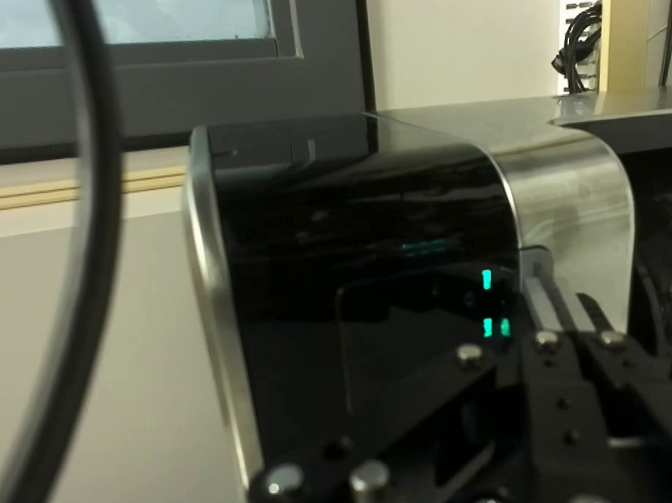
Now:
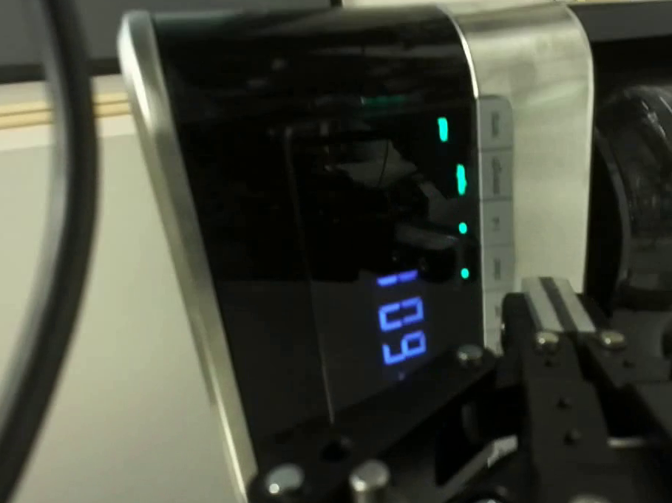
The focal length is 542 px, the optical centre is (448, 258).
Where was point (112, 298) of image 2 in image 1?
[144, 374]
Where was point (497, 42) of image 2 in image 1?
[537, 183]
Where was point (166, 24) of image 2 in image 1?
[224, 182]
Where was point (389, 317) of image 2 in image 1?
hidden
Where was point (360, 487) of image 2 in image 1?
on the gripper
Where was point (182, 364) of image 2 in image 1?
[208, 439]
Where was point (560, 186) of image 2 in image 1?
hidden
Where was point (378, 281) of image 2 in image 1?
hidden
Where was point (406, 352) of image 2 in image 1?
hidden
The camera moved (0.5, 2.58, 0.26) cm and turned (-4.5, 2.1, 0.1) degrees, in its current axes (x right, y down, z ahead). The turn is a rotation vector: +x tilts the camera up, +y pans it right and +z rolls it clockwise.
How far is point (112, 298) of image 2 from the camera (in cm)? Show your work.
In image 1: (144, 374)
Lens distortion: small
Without the rotation = (144, 374) rotated by (4.5, -2.1, -0.1) degrees = (122, 333)
Parallax in y = 333 - 298 = 35 px
Pixels from centre = 333 - 258 = 75 px
Depth = (focal length * move down - pixels from centre * move ahead) / parallax = (542 * 2.58 - 75 * 0.26) / 35 = (1398.36 - 19.5) / 35 = 1378.86 / 35 = 39.4 cm
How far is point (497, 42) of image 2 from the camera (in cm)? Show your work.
In image 1: (537, 183)
Lens distortion: small
Without the rotation = (537, 183) rotated by (4.5, -2.1, -0.1) degrees = (518, 139)
Parallax in y = 139 - 42 = 97 px
Pixels from centre = 139 - 258 = -119 px
Depth = (focal length * move down - pixels from centre * move ahead) / parallax = (542 * 2.58 - (-119) * 0.26) / 97 = (1398.36 - (-30.94)) / 97 = 1429.3 / 97 = 14.7 cm
